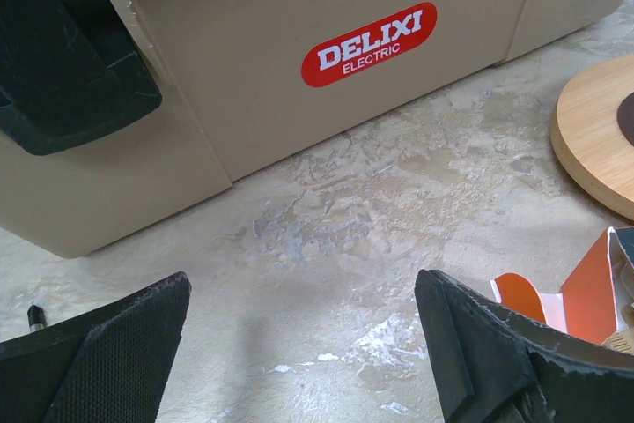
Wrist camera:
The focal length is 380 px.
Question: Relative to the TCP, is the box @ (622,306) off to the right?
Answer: yep

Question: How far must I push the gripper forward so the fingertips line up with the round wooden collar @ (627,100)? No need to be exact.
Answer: 0.10 meters

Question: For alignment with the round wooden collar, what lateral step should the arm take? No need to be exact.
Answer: 0.17 meters to the right

